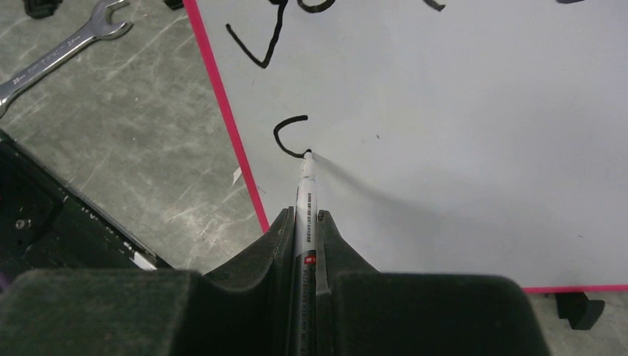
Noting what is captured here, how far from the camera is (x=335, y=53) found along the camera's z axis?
0.524 feet

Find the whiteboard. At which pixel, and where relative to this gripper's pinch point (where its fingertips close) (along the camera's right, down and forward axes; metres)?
[459,141], offset (0.080, -0.037, 0.022)

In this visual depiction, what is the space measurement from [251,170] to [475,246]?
14.8 centimetres

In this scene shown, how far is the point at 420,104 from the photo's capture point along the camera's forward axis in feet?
0.55

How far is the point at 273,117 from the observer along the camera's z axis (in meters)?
0.18

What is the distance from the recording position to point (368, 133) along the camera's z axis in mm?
179

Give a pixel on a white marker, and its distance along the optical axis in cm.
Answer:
[306,194], 15.0 cm

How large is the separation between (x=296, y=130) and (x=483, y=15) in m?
0.11

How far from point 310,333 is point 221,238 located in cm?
24.6

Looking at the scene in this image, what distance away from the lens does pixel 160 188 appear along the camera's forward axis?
1.089 ft

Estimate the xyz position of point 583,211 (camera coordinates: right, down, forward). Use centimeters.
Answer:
(14.8, 2.0, 17.8)

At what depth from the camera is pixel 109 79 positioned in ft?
1.18

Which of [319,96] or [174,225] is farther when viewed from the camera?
[174,225]

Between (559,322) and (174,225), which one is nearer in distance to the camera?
(559,322)

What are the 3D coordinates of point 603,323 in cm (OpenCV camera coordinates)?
(22.9, 11.8, 25.7)

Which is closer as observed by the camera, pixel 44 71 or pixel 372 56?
pixel 372 56

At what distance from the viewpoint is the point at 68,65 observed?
37.0 cm

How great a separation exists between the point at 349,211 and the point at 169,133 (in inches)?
9.10

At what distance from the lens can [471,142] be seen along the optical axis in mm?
170
